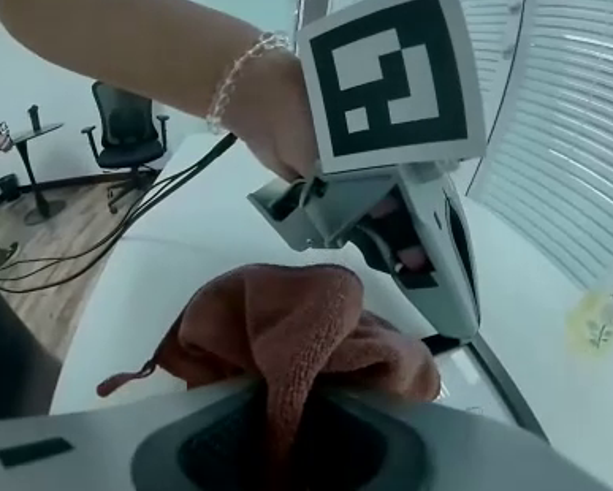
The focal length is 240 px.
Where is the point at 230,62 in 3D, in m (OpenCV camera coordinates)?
(-0.035, -0.089, 0.098)

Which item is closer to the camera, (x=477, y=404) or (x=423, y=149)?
(x=423, y=149)

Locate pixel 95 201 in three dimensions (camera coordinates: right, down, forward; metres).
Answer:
(-1.819, -0.409, 1.638)

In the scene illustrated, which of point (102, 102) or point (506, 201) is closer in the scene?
point (506, 201)

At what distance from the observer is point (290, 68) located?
97 mm

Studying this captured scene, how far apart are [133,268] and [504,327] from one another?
378mm

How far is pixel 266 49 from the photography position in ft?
0.32

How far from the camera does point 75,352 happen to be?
13.7 cm

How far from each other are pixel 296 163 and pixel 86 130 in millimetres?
1903

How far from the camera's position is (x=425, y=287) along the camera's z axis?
117mm

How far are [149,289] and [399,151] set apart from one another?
0.23 m

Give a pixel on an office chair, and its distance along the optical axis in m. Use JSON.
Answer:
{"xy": [124, 125], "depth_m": 1.367}

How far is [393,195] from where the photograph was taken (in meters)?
0.10

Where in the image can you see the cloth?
(289, 331)

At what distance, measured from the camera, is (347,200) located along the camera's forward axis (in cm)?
9.9

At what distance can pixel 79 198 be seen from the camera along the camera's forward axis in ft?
5.43

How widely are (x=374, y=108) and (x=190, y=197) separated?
331 mm

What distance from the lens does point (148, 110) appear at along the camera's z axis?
1389 millimetres

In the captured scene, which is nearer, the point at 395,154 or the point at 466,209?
the point at 395,154
